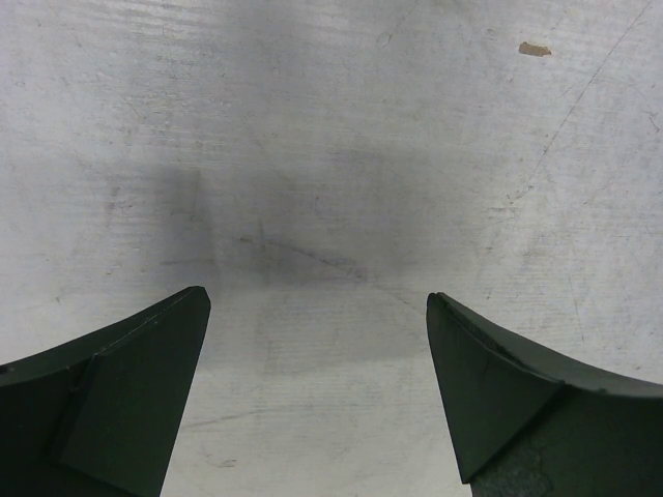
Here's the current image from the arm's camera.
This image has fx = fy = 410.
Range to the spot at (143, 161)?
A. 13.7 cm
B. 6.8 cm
A. 13.7 cm
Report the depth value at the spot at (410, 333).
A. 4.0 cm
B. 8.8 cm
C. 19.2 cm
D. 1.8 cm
C. 19.2 cm
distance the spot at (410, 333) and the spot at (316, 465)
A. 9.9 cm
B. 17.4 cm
A. 9.9 cm
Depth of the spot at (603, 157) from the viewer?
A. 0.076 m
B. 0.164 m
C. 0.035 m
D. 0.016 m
B. 0.164 m
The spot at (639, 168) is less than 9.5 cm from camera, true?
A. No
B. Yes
A. No
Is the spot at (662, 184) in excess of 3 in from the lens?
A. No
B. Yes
B. Yes
